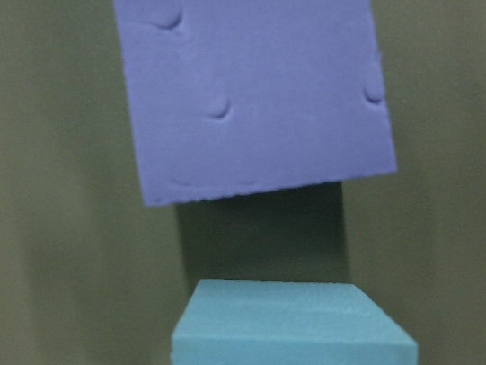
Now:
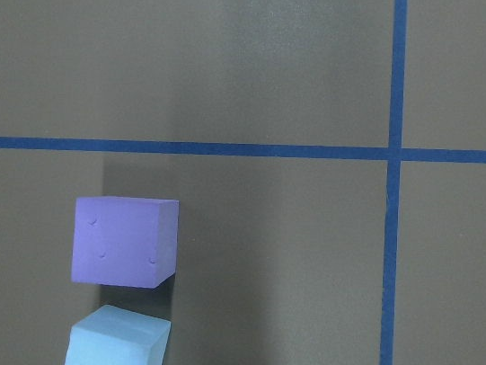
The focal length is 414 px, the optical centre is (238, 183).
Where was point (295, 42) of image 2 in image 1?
out of view
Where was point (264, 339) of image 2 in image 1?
out of view
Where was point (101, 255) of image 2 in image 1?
[219, 112]
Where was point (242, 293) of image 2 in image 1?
out of view
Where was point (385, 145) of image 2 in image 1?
out of view
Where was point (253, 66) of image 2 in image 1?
out of view
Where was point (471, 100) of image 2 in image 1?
out of view
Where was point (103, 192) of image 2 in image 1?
hidden
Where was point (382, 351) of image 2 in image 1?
out of view
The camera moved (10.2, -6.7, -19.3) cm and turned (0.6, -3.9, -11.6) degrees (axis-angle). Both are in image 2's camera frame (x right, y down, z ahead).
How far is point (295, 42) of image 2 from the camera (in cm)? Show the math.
In image 1: out of view, so can't triangulate
Depth by eye ≈ 34.0 cm
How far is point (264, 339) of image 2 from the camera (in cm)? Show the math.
In image 1: out of view, so can't triangulate
Depth by eye ≈ 33.9 cm
